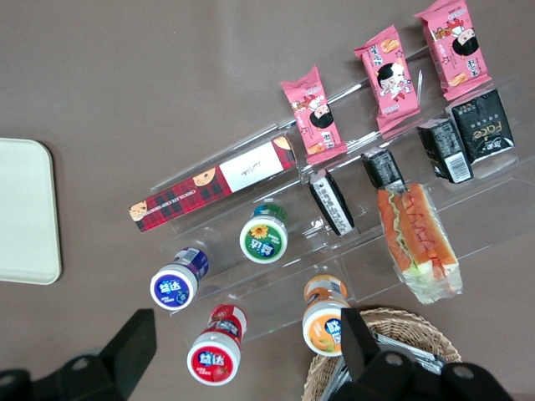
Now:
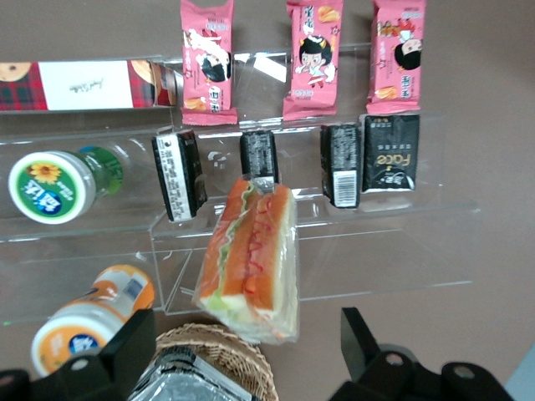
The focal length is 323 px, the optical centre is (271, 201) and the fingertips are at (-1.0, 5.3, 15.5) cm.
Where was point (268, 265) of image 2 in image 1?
[436, 238]
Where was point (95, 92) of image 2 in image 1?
[257, 169]
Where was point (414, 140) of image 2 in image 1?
[499, 109]
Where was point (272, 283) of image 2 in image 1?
[446, 247]
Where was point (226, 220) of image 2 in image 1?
[388, 220]
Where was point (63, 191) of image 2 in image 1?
[273, 239]
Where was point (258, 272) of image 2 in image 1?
[432, 244]
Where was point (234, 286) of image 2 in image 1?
[422, 257]
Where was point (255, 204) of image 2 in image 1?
[401, 203]
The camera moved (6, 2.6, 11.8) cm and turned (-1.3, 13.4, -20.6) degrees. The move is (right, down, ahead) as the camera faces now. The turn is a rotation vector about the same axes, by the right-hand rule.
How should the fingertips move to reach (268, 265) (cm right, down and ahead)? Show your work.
In image 1: (436, 238)
Lens distortion: small
Corrected for the turn = (436, 238) rotated by (1.3, -13.4, 20.6) degrees = (331, 266)
Disparity in x = 331 − 268 = 63 px
Pixels from centre = 331 − 271 = 60 px
Depth = (focal length × move right − pixels from centre × move ahead) / disparity = (323 × 6 − 60 × 11.8) / 63 = (1938 − 708) / 63 = 1230 / 63 = 19.5 cm
Right of the camera = (x − centre x) × depth / focal length = (268 − 271) × 19.5 / 323 = -0.2 cm
Down from the camera = (y − centre y) × depth / focal length = (265 − 201) × 19.5 / 323 = 3.9 cm
Offset = (right, down, depth) − fingertips = (-0.2, 3.9, 19.5) − (-1.0, 5.3, 15.5) = (0.8, -1.4, 4.0) cm
If I closed now, would that point be between the fingertips? no
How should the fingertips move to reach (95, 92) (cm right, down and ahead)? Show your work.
In image 1: (257, 169)
Lens distortion: small
Corrected for the turn = (257, 169) rotated by (1.3, -13.4, 20.6) degrees = (195, 144)
Disparity in x = 195 − 95 = 100 px
Pixels from centre = 195 − 271 = -76 px
Depth = (focal length × move right − pixels from centre × move ahead) / disparity = (323 × 6 − (-76) × 11.8) / 100 = (1938 − (-896.8)) / 100 = 2834.8 / 100 = 28.3 cm
Right of the camera ≈ -15.5 cm
Down from the camera ≈ -9.7 cm
Offset = (right, down, depth) − fingertips = (-15.5, -9.7, 28.3) − (-1.0, 5.3, 15.5) = (-14.5, -15.0, 12.8) cm
If I closed now, would that point be between the fingertips? no
